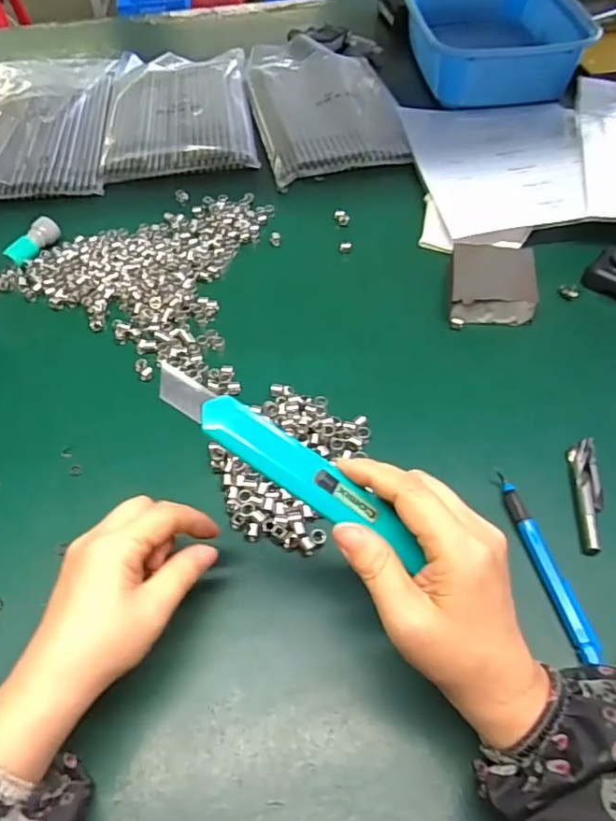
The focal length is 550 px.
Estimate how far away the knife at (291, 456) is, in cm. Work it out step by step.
Edge pixels: (159, 374), (425, 557)
Physical size across the view: about 15.3 cm
Size in the image = sqrt((425 - 159)^2 + (557 - 374)^2) = 323 px
Distance from the camera = focal length * physical size / size in the image = 550 * 15.3 / 323 = 26.1 cm
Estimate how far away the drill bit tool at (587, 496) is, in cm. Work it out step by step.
Edge pixels: (578, 441), (597, 554)
Physical size across the view: about 7.5 cm
Size in the image = sqrt((597 - 578)^2 + (554 - 441)^2) = 115 px
Distance from the camera = focal length * physical size / size in the image = 550 * 7.5 / 115 = 35.9 cm
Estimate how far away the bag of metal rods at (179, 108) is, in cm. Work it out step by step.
Edge pixels: (100, 162), (260, 162)
Physical size across the view: about 21.1 cm
Size in the image = 260 - 100 = 160 px
Distance from the camera = focal length * physical size / size in the image = 550 * 21.1 / 160 = 72.5 cm
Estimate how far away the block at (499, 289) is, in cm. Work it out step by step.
Edge pixels: (450, 284), (537, 284)
Physical size across the view: about 7.6 cm
Size in the image = 537 - 450 = 87 px
Distance from the camera = focal length * physical size / size in the image = 550 * 7.6 / 87 = 48.0 cm
